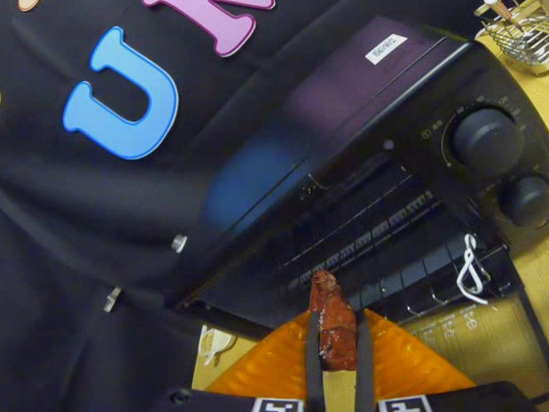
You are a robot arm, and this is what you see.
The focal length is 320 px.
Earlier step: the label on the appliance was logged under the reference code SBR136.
Find the distance between the black toaster oven at (422, 153) and the camera. [cm] Just the number.

15.0

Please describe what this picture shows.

A gripper with orange pads holds a reddish-brown item in front of an open black toaster oven on a wood-grain surface, with dark fabric and colourful letters alongside.

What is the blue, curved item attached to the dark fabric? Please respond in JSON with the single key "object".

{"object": "letter U"}

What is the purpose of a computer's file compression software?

It reduces the size of files so that they take up less storage space and can be transferred more quickly.

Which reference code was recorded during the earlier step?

SBR136

